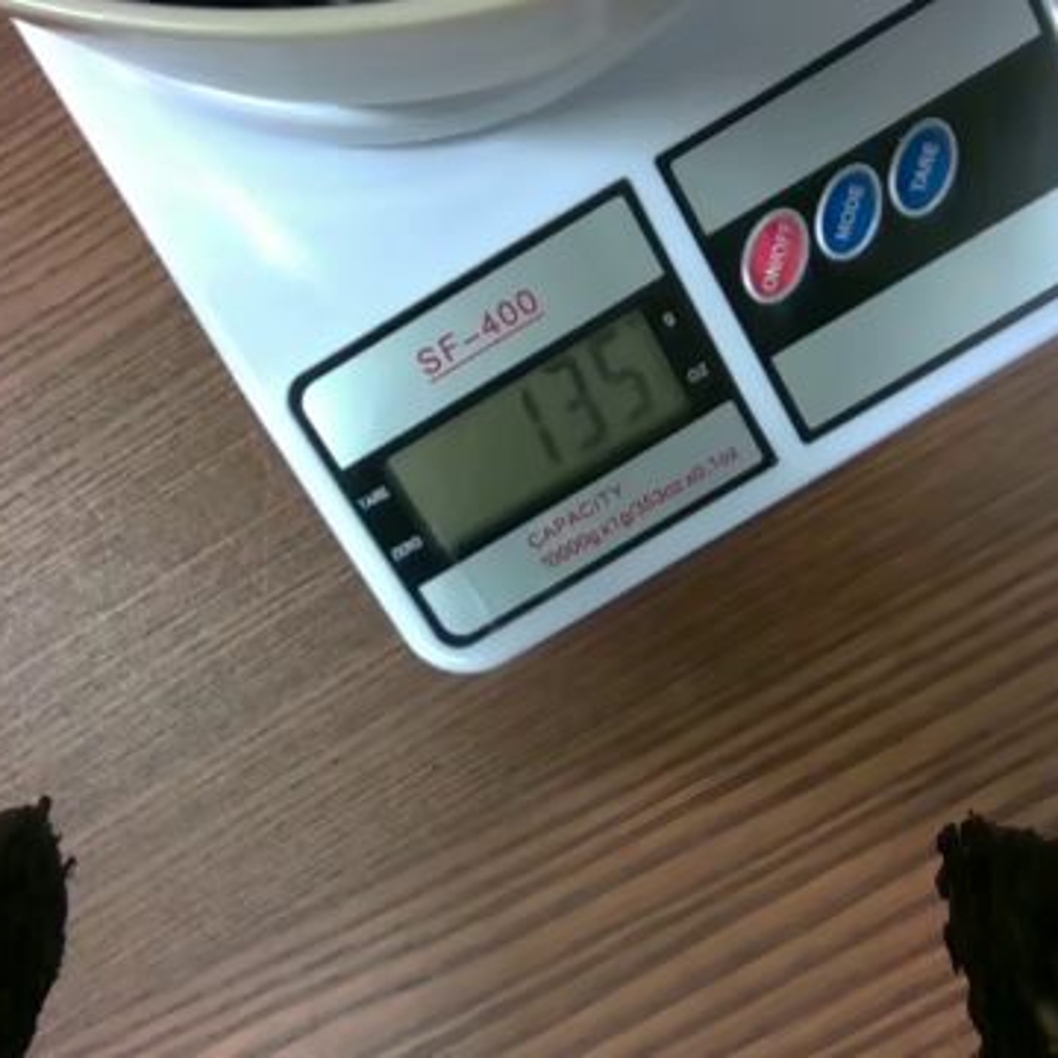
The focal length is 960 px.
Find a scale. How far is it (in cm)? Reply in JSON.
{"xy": [580, 318], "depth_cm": 16.1}
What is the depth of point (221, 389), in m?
0.18
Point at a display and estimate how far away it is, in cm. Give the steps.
Pixel: (595, 401)
Edge pixels: (414, 511), (666, 360)
Apparent size = √((666 − 414)² + (511 − 360)²) = 294 px
Real size ≈ 5.0 cm
Depth = focal length × real size ÷ apparent size = 960 × 5.0 ÷ 294 = 16.3 cm
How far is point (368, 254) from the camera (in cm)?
15.8
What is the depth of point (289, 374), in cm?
16.0
